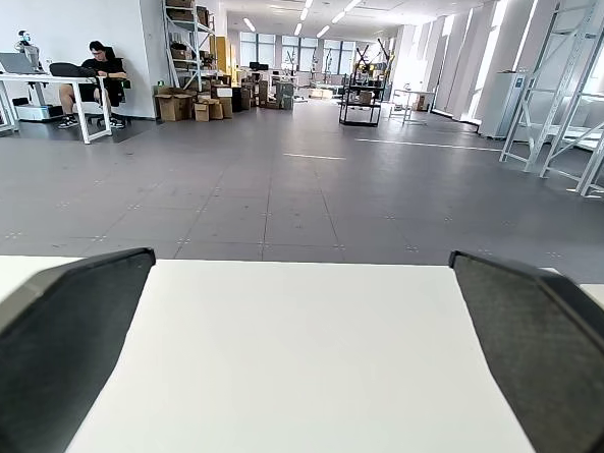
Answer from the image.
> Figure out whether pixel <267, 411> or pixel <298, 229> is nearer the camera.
pixel <267, 411>
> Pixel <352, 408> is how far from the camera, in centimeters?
26.0
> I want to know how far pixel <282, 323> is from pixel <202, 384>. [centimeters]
10.1
